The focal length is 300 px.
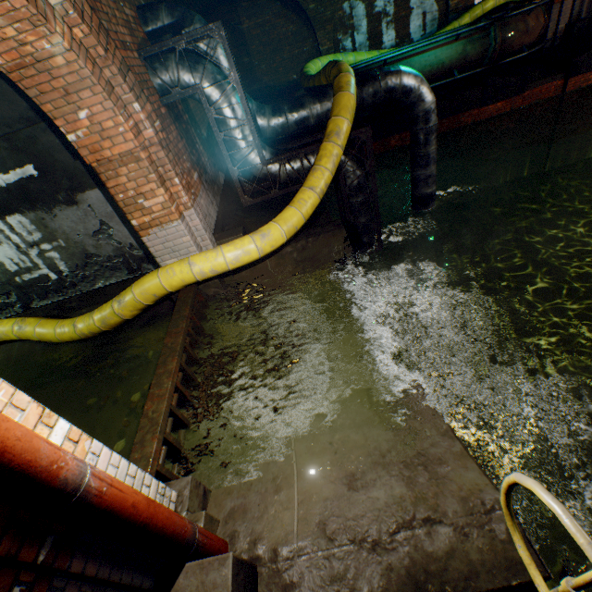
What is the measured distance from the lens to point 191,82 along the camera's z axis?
479cm

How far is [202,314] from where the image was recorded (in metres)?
4.67

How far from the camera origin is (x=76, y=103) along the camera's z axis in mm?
3223

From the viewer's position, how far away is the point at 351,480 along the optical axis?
8.08 ft

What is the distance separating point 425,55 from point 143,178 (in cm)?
938

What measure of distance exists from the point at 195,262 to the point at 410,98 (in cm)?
565

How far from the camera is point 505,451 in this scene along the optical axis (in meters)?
6.64

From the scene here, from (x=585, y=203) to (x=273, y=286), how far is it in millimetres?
14883

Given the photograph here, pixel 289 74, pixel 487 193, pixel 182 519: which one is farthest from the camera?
pixel 487 193

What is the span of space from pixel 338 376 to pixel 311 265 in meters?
2.08

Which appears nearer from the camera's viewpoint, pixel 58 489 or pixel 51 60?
pixel 58 489

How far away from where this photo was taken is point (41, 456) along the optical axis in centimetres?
111

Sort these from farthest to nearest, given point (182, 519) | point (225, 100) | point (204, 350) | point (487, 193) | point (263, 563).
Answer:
point (487, 193) → point (225, 100) → point (204, 350) → point (263, 563) → point (182, 519)

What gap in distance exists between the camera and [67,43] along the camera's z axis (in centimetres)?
277

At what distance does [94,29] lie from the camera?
120 inches

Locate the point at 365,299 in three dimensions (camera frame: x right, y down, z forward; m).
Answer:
(1.10, 0.05, 4.66)

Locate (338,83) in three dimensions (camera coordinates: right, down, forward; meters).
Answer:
(0.76, -3.82, 5.33)

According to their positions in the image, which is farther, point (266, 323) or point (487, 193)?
point (487, 193)

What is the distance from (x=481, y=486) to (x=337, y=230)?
408 centimetres

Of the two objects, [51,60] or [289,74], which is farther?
[289,74]

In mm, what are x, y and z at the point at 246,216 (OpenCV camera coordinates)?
(-1144, -1828, 6840)

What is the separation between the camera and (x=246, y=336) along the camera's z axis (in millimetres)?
4539

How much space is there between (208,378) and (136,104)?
3.58 meters
